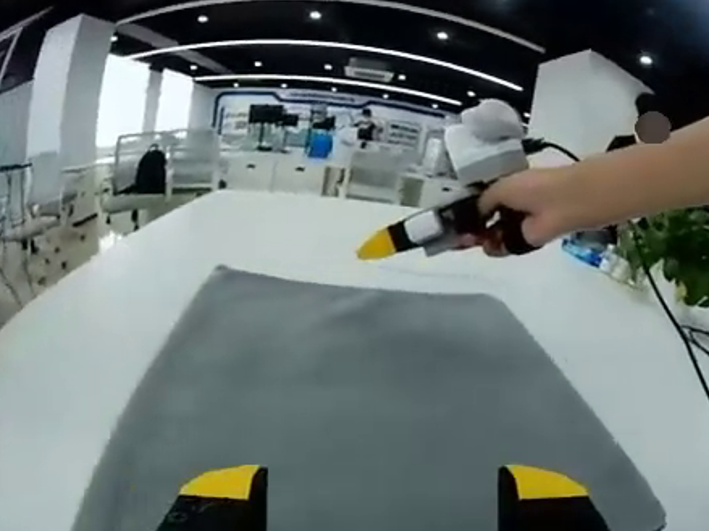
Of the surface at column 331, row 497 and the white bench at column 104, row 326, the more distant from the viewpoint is the white bench at column 104, row 326.
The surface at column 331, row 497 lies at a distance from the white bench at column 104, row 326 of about 282 millimetres.
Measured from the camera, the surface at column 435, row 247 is 317 millimetres away.
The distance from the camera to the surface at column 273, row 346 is 293 millimetres.
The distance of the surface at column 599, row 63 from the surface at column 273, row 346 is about 4057 millimetres.
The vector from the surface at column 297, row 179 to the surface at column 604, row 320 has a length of 2522 millimetres.
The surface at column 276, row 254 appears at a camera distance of 520 millimetres.
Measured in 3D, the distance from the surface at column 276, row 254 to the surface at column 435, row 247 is 282 millimetres.
